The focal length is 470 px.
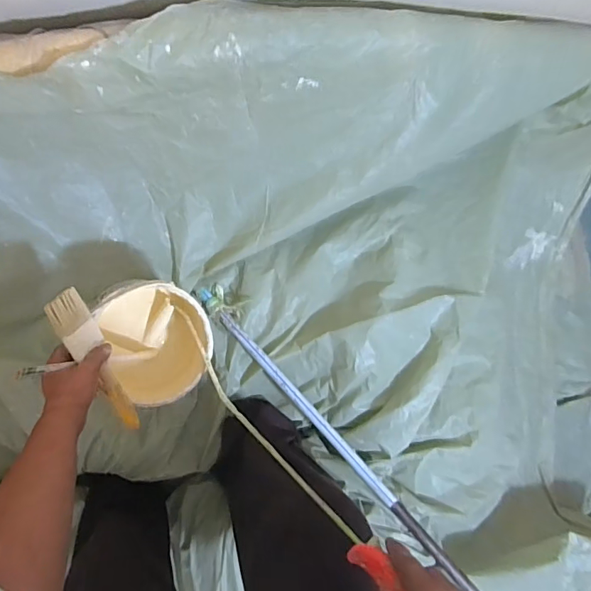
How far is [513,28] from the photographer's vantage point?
0.684m

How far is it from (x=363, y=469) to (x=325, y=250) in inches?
14.53

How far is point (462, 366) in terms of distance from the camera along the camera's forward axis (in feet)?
2.832

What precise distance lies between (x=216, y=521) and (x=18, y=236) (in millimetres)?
634

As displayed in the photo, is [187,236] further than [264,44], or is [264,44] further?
[187,236]

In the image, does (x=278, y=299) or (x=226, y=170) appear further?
(x=278, y=299)

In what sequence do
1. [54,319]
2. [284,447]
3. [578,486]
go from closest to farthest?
[54,319] → [284,447] → [578,486]

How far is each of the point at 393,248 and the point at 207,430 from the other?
0.470 m

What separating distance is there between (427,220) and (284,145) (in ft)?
1.058

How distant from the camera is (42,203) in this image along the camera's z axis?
0.661 m

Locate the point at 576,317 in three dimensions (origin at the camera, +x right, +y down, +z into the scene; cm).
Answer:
(67.0, 5.7, 127.9)

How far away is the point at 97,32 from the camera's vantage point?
538 millimetres

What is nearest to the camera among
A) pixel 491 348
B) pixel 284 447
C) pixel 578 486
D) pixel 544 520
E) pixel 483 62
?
pixel 483 62

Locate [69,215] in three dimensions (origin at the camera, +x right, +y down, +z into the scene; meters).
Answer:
(-0.354, -0.126, 0.691)

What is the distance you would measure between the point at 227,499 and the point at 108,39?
791 millimetres

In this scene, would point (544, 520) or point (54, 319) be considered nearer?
point (54, 319)

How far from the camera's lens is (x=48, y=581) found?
323 mm

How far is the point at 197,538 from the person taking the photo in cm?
88.4

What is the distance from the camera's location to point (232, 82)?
61.6 cm

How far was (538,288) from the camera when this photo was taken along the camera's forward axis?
1.198 metres

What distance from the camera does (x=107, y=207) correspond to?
2.355ft

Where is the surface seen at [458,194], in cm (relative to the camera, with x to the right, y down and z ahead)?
(28.5, -18.0, 91.5)

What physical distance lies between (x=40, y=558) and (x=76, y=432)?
17.4cm
